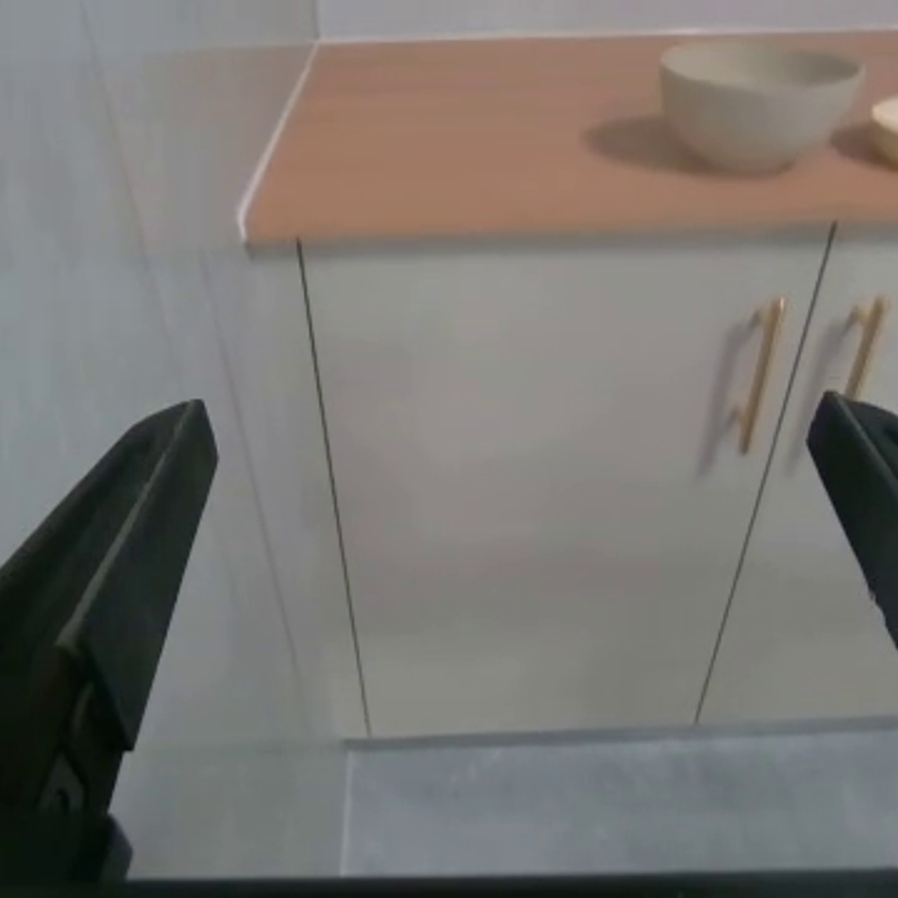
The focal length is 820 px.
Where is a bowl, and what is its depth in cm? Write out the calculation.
Position in the image: (754, 96)
Opposite edges: (661, 92), (836, 122)
Apparent span = √((836 − 661)² + (122 − 92)²) = 178 px
Actual span ≈ 12.1 cm
Depth = focal length × actual span / apparent span = 820 × 12.1 / 178 = 55.7 cm
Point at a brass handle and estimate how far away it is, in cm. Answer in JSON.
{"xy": [866, 320], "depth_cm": 62.4}
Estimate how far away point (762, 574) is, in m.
0.809
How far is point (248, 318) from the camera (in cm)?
54.4
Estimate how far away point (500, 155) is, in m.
0.622
